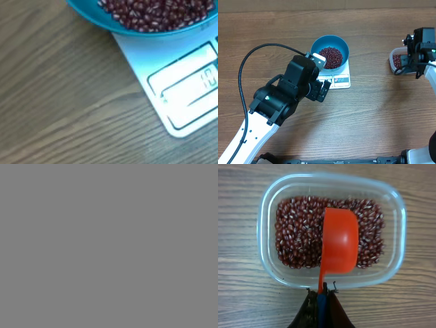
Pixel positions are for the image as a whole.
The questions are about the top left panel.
1. depth of the point at 168,148
Report lengths in meters. Round it. Use a full sentence.
The camera is separated from the point at 168,148 by 0.34 m.
2. Tell me the distance between the camera and the point at 35,88. Report lengths in meters. Round it. Use a full sentence.
The point at 35,88 sits 0.38 m from the camera.
3. What depth does the camera see the point at 111,47 at (meters)? Round it. Use a full sentence.
In this image, the depth of the point at 111,47 is roughly 0.37 m.
